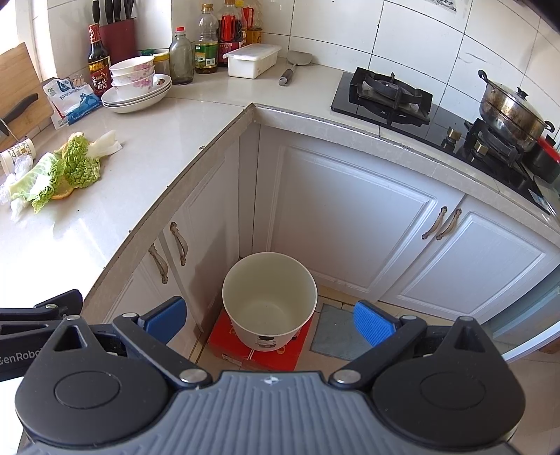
distance camera the gas stove @ (385, 95)
Give it in cm.
62.0
Give the depth of the point at (142, 236) relative to the camera. Give it in cm.
31.5
How far away from the viewer does the empty white bin sit, in cm?
86.8
